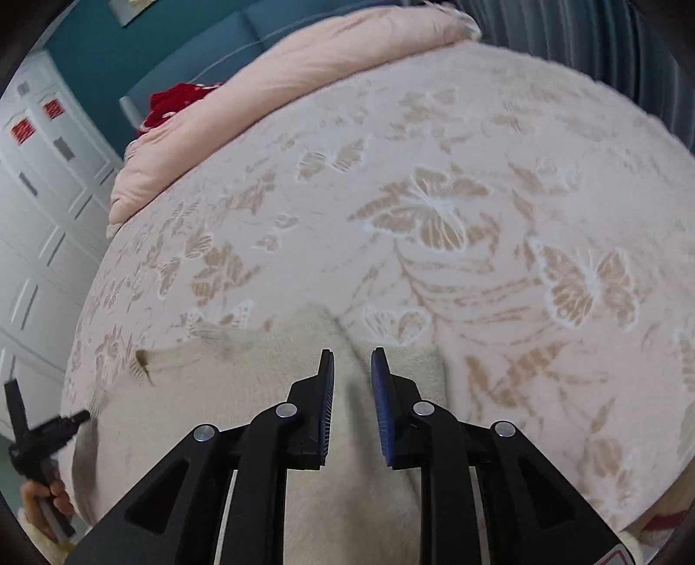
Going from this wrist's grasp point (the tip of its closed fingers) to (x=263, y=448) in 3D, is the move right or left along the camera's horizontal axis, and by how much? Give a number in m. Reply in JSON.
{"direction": "left", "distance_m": 0.024}

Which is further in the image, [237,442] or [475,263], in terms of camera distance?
[475,263]

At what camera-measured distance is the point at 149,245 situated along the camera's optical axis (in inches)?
20.01

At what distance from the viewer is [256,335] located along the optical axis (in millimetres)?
222

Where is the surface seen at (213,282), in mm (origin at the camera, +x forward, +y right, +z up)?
(315, -174, 12)

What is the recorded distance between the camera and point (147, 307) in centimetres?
36.2

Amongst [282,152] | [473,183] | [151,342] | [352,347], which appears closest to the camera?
[352,347]

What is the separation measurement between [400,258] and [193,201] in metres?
0.532

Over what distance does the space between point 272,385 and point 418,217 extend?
0.203m

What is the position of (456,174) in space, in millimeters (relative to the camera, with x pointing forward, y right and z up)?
(271, 123, 135)

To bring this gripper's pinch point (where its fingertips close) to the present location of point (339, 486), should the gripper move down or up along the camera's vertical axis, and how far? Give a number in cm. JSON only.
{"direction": "down", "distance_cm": 8.4}

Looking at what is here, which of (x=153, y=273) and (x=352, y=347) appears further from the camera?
(x=153, y=273)

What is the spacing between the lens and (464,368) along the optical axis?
0.537 ft

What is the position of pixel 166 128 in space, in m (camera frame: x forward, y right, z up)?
(0.777, -0.768, 0.687)

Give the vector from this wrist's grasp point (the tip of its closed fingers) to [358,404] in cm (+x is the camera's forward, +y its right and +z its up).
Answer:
(3.0, 0.5, -3.4)

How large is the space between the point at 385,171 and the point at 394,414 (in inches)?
12.08

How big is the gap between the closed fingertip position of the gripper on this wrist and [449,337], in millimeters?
87

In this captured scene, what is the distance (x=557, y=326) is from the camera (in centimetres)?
15.0

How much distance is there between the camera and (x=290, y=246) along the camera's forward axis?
29.5cm

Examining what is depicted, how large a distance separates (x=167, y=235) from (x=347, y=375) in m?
0.535

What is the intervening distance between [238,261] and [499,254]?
0.290 m

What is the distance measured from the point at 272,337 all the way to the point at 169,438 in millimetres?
166

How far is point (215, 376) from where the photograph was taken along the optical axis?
219 mm

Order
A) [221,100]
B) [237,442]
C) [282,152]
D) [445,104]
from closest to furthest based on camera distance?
[237,442], [445,104], [282,152], [221,100]

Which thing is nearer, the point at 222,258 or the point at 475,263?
the point at 475,263

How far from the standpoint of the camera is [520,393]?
0.139 m

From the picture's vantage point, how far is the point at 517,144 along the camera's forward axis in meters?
0.269
